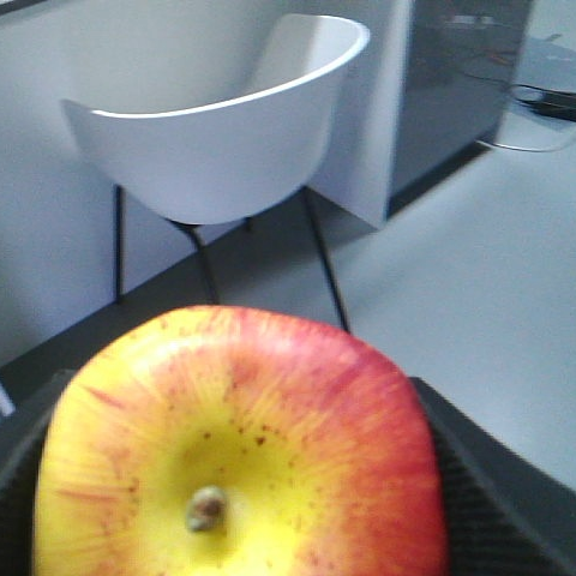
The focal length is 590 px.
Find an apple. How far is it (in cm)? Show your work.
Position in the image: (244, 456)
Opposite edges: (46, 441), (431, 441)
Apparent span = 431 - 46 = 385 px
True span ≈ 5.9 cm
Distance = focal length * true span / apparent span = 590 * 5.9 / 385 = 9.0 cm
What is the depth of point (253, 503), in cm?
8.9
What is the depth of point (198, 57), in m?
1.310
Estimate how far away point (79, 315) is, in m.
1.529
